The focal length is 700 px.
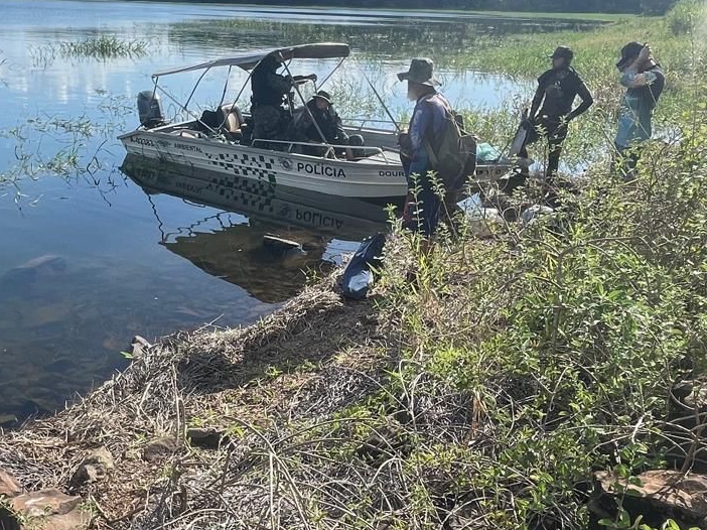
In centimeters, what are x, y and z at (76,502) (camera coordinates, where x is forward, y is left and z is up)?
(401, 165, -141)

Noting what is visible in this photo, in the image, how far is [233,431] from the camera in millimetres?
4113

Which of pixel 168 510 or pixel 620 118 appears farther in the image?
pixel 620 118

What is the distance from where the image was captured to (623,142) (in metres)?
8.35

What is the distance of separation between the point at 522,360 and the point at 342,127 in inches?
418

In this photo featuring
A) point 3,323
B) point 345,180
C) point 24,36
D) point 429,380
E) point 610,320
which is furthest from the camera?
point 24,36

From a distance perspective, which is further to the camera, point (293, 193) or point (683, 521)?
point (293, 193)

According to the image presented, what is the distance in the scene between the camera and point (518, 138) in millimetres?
9743

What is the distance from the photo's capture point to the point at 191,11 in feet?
234

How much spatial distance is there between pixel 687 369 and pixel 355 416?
1513 millimetres

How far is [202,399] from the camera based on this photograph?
5.64 m

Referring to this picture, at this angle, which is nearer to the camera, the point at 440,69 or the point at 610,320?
the point at 610,320

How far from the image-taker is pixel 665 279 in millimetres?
3432

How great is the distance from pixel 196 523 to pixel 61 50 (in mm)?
32634

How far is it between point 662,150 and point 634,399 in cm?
283

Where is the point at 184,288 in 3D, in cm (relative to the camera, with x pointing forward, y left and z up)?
(927, 229, -32)

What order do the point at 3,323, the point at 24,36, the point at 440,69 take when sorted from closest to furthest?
the point at 3,323
the point at 440,69
the point at 24,36

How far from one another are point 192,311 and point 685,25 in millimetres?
28568

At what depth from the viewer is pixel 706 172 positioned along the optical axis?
4.26 m

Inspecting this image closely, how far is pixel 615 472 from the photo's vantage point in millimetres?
2709

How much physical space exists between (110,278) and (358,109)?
1160 cm

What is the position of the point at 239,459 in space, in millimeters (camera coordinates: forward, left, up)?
(3647, 610, -1035)

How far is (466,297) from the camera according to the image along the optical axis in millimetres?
4779
